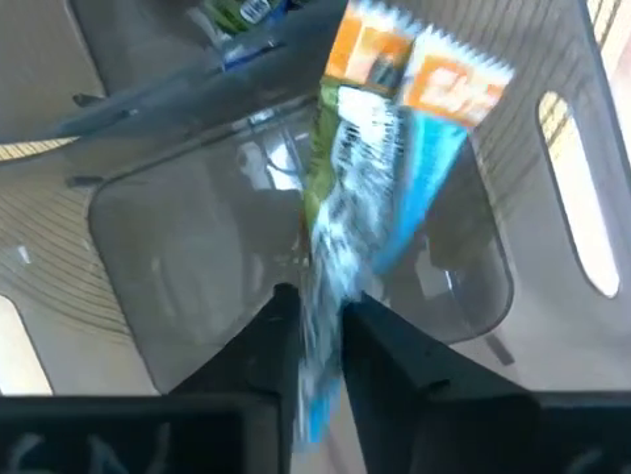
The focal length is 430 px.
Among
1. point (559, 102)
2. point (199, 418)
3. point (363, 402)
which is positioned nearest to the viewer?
point (199, 418)

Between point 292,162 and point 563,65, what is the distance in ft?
0.368

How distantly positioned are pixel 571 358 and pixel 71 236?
235 mm

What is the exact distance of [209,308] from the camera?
0.655 feet

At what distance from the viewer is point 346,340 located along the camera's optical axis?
0.310 ft

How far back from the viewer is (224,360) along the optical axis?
66 millimetres

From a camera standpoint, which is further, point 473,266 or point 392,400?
point 473,266

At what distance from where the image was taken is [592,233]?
181mm

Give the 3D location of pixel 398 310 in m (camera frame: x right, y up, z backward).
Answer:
(0.036, -0.032, -0.191)

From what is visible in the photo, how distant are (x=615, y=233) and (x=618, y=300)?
1.11 inches

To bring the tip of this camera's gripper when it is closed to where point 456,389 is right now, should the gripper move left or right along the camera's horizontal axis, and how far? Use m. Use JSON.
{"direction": "right", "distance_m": 0.017}

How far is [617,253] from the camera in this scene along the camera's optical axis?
18.1 centimetres

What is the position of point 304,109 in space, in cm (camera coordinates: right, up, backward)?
(-0.5, 5.4, -18.1)

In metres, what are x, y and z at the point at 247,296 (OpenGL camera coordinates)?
(-0.032, -0.028, -0.197)

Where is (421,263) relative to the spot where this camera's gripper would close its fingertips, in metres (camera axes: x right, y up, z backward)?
(0.042, 0.006, -0.078)

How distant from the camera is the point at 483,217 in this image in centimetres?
18.3

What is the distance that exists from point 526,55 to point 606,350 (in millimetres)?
126

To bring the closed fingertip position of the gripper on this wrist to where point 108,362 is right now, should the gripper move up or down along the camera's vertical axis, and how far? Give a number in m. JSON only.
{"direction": "down", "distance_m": 0.046}

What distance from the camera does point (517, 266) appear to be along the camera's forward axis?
0.608ft

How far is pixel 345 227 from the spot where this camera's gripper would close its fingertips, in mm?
28

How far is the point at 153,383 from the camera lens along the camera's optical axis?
0.207 metres

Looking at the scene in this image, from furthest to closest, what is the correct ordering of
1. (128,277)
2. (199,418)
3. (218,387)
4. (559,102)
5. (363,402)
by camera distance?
(128,277)
(559,102)
(363,402)
(218,387)
(199,418)

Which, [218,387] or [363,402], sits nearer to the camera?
[218,387]

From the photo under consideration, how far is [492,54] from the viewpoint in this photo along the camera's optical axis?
0.563 feet

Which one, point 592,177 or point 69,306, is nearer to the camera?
point 592,177

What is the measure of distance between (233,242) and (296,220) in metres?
0.031

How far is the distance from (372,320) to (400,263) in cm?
10.7
